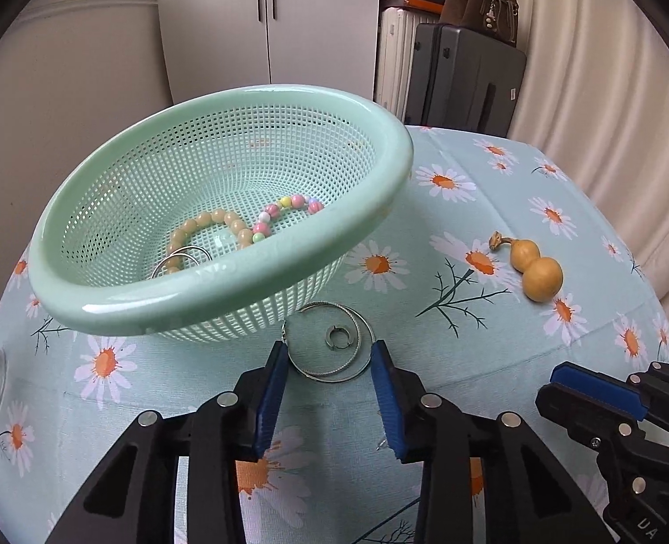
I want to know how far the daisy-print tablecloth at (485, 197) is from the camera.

0.222 m

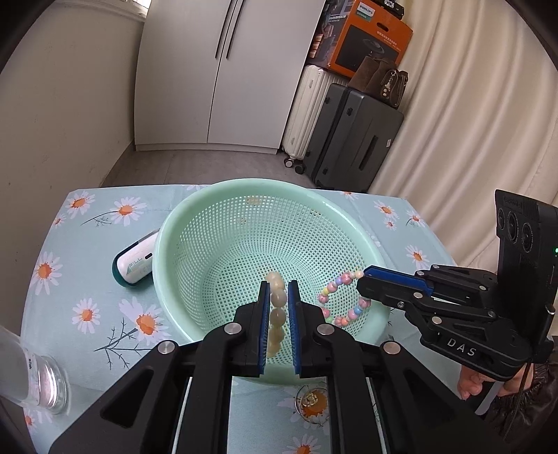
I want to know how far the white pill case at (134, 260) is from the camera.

0.177 m

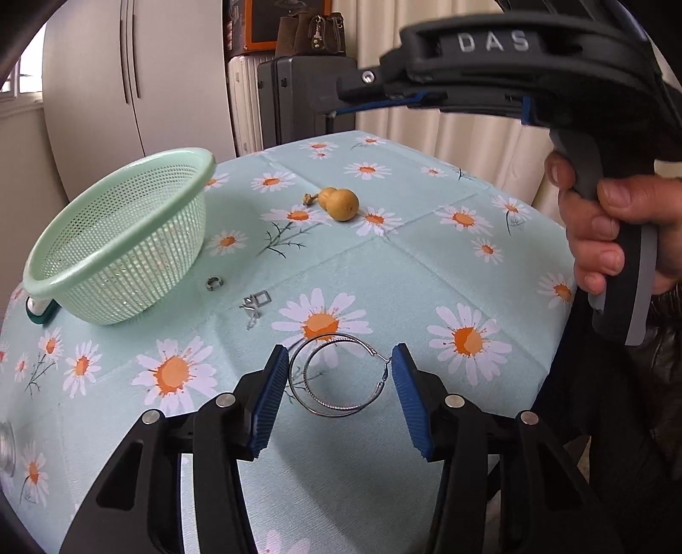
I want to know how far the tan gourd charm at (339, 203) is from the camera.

0.232 m

